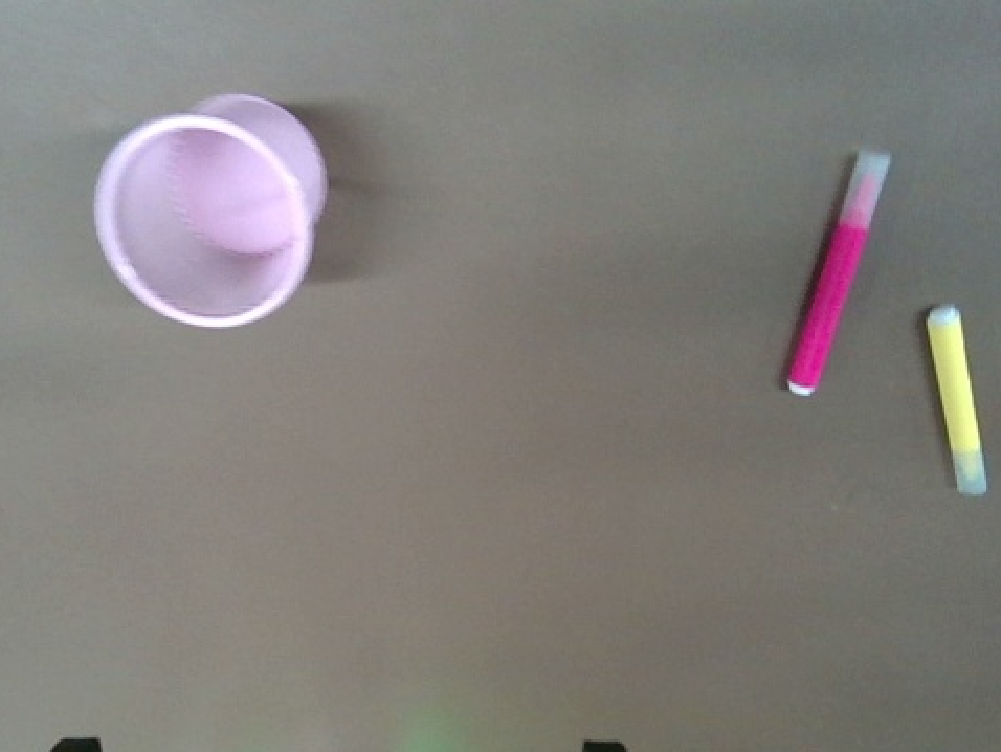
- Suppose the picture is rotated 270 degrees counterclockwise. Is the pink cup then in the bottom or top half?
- top
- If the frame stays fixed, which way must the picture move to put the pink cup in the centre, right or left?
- right
